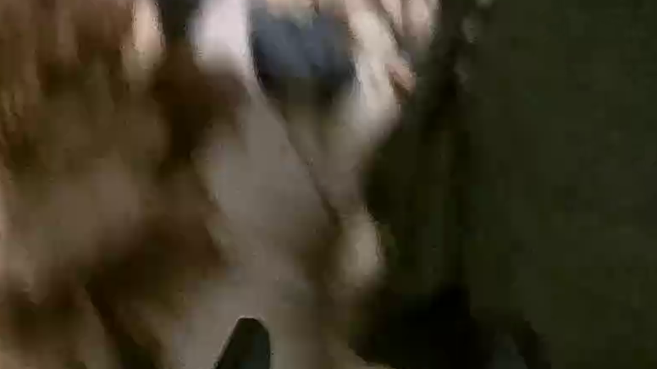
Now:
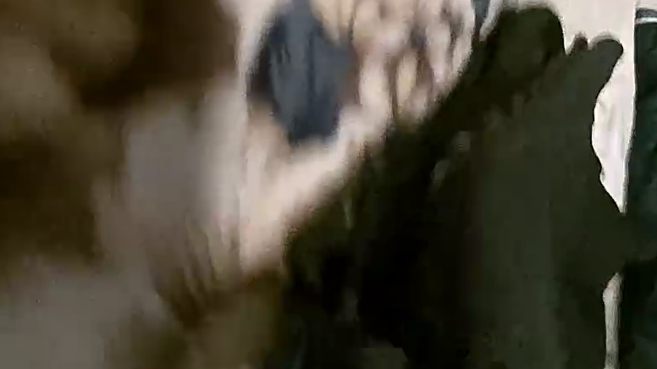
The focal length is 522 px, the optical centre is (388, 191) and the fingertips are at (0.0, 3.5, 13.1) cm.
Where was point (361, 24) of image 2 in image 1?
out of view
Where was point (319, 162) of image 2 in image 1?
[356, 106]
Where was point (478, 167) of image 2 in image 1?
[495, 43]
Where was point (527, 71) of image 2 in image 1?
out of view
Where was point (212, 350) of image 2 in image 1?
[346, 280]
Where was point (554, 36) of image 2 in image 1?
out of view
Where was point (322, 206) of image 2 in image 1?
[383, 139]
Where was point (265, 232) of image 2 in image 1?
[343, 178]
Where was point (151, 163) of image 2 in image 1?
[231, 187]
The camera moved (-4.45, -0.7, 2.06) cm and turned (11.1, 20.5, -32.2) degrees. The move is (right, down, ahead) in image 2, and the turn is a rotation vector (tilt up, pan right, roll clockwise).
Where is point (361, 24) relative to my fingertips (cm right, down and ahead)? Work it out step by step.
Same point in image 1: out of view, so can't triangulate
Estimated depth ≈ 16.8 cm
Right of the camera ≈ -0.9 cm
Down from the camera ≈ -5.6 cm
Offset = (right, down, depth) − fingertips = (-0.9, -5.6, 16.8) − (0.0, 3.5, 13.1) = (-0.9, -9.1, 3.7) cm
Is that point where the fingertips would close? no
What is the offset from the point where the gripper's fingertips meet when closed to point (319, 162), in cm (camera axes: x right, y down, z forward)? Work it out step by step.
Same point in image 1: (356, 106)
Lens distortion: small
With the camera's turn undone = (356, 106) rotated by (-11.1, -20.5, 32.2) degrees = (195, 143)
Disparity in x = 195 − 319 = -124 px
Pixels from centre = 195 − 388 = -193 px
Depth = (focal length × move right − pixels from centre × move ahead) / disparity = (522 × (-4.45) − (-193) × 2.06) / (-124) = (-2322.9 − (-397.58)) / (-124) = -1925.32 / (-124) = 15.5 cm
Right of the camera = (x − centre x) × depth / focal length = (319 − 388) × 15.5 / 522 = -2.0 cm
Down from the camera = (y − centre y) × depth / focal length = (162 − 191) × 15.5 / 522 = -0.9 cm
Offset = (right, down, depth) − fingertips = (-2.0, -0.9, 15.5) − (0.0, 3.5, 13.1) = (-2.0, -4.4, 2.4) cm
Is that point where the fingertips would close? no
